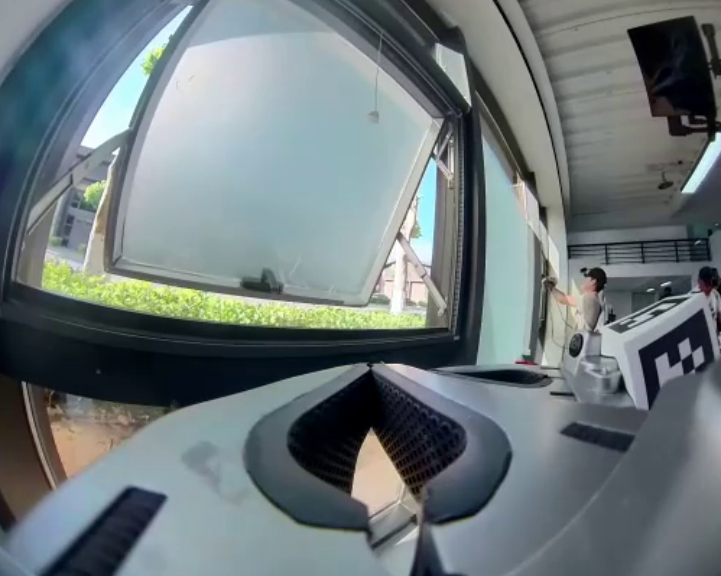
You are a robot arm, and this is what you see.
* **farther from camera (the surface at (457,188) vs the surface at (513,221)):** surface at (513,221)
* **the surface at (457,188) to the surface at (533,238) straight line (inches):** 69.7
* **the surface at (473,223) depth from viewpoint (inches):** 22.9
